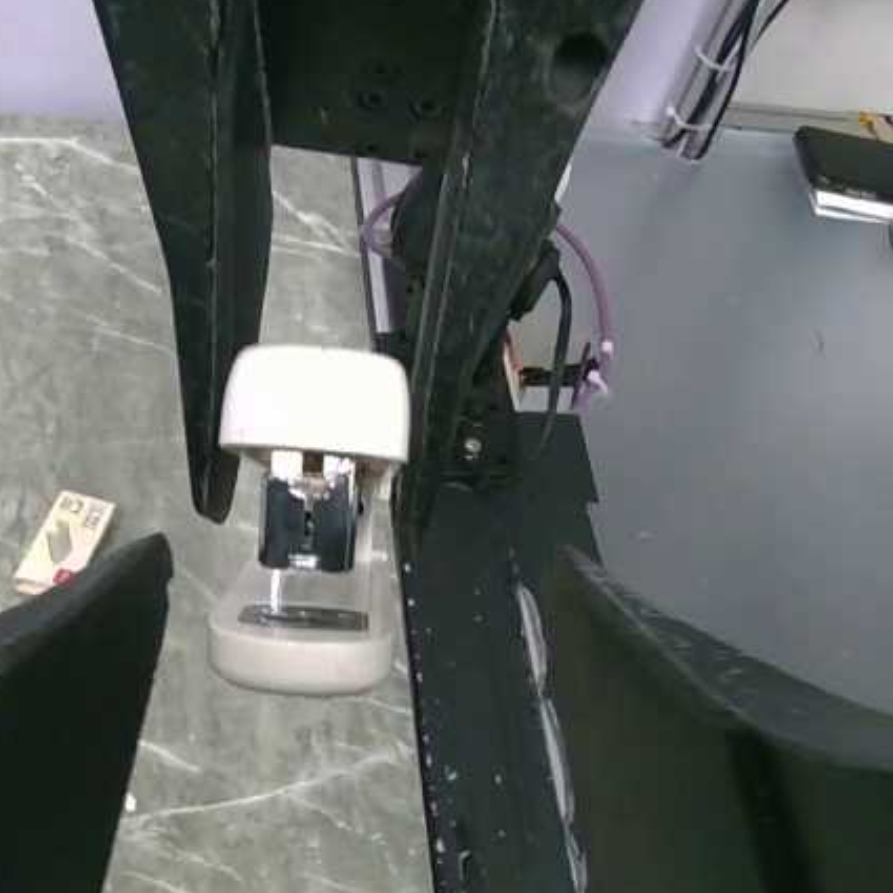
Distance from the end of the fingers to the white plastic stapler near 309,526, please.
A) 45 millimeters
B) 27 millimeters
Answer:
B
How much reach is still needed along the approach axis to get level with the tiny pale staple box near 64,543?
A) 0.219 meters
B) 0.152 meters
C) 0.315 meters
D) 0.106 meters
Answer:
B
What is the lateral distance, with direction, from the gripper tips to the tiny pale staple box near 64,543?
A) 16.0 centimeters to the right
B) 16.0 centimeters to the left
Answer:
B
